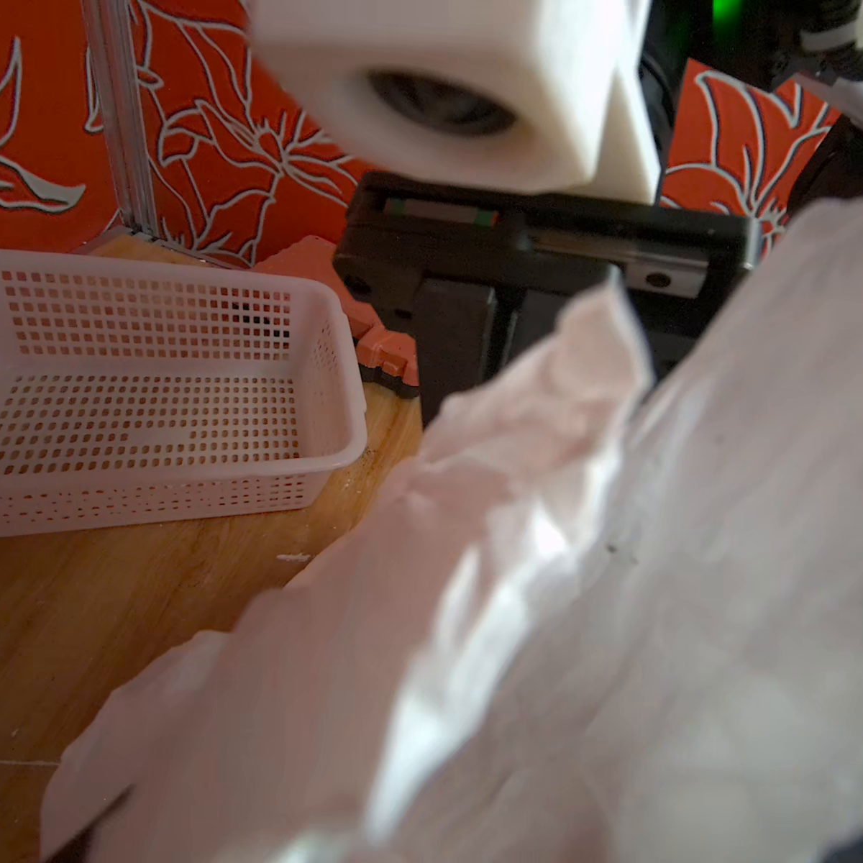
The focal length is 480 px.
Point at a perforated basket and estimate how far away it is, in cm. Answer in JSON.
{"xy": [79, 389], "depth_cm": 48.4}
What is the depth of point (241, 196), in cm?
72.6
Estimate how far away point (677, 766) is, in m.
0.06
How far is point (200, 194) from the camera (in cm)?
73.4
